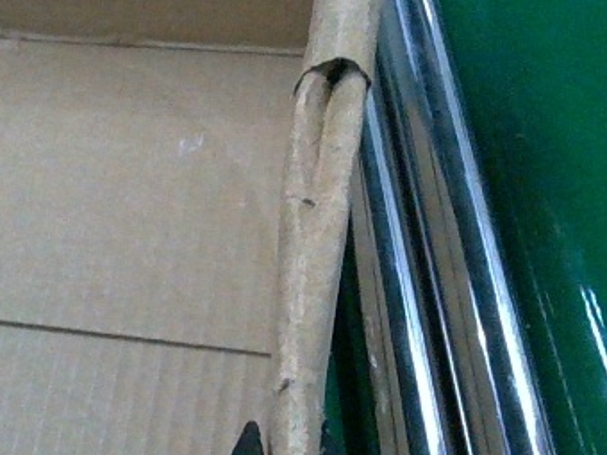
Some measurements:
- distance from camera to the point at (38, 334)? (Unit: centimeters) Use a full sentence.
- The z-distance from the camera to the point at (38, 334) is 26.9cm.
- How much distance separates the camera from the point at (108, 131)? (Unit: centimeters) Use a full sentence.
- The estimated depth of the point at (108, 131) from the camera is 31.8cm.
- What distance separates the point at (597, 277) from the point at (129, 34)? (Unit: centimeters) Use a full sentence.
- The distance from the point at (597, 277) to the point at (129, 34) is 23.5cm.
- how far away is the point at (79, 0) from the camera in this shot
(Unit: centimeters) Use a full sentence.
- Seen from the camera, the point at (79, 0) lies at a depth of 32.0cm.
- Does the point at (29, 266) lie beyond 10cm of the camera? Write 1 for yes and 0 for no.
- 1
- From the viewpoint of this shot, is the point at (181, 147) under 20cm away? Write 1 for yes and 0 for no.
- 0
